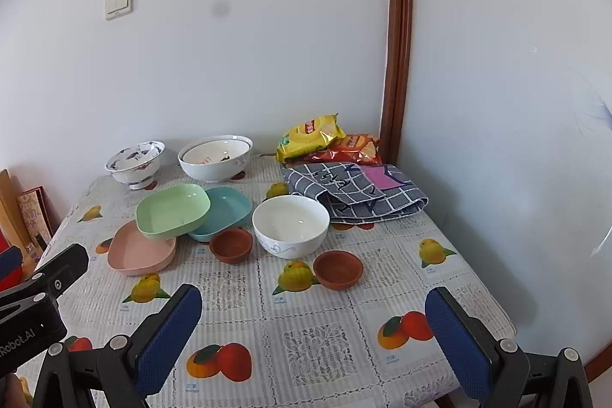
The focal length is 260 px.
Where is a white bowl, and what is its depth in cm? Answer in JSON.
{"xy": [291, 224], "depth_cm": 45.6}
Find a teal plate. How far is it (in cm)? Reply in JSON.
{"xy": [231, 209], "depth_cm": 52.1}
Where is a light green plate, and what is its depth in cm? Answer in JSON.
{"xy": [170, 212], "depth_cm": 45.7}
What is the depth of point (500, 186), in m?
0.454
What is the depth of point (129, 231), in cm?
43.1
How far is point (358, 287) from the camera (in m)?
0.379
